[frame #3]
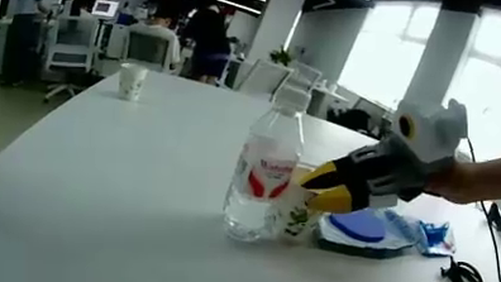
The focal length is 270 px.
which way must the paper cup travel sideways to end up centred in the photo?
right

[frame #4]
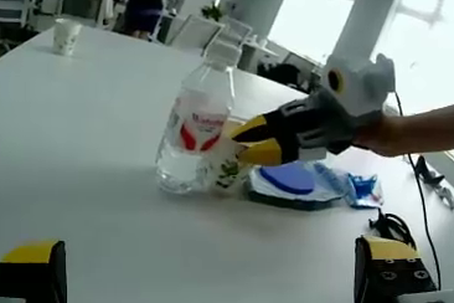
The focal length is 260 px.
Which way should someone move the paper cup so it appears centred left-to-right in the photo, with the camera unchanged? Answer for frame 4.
right

